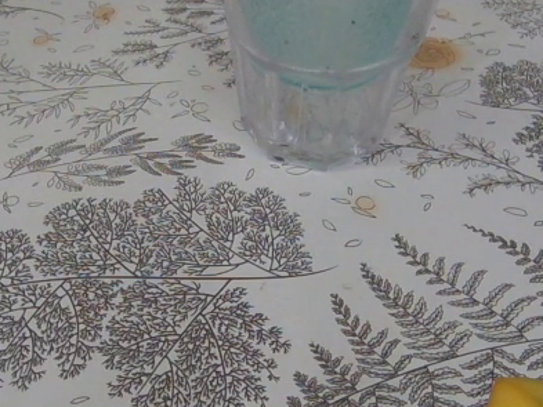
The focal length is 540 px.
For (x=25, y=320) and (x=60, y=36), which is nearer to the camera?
(x=25, y=320)

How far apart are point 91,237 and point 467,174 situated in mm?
160

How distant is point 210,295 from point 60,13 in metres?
0.225

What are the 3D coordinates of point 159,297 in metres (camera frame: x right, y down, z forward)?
(-0.041, 0.034, 0.193)

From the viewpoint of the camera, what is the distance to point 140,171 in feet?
0.767

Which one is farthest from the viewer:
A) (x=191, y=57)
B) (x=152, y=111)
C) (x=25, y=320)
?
(x=191, y=57)

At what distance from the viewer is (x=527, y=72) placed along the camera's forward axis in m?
0.289

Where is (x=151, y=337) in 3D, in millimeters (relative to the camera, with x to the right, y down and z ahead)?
(-42, 46, 183)

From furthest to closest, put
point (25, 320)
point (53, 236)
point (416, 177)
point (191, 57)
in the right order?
1. point (191, 57)
2. point (416, 177)
3. point (53, 236)
4. point (25, 320)

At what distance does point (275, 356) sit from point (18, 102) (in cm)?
18.5

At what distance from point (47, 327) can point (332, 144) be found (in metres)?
0.133

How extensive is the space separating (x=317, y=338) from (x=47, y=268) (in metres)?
0.104

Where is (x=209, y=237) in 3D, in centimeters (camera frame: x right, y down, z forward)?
(-2.5, 1.4, 21.2)

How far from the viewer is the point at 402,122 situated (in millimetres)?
260

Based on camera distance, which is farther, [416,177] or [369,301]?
[416,177]

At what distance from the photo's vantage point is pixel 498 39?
0.309 m

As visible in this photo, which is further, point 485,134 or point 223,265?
point 485,134

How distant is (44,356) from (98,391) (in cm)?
2.4

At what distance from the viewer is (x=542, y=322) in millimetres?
194

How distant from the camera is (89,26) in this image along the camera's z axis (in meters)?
0.312

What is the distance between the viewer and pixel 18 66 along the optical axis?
0.931ft

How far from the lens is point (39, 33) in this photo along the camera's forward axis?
30.6 centimetres

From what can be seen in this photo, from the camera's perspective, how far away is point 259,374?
176mm
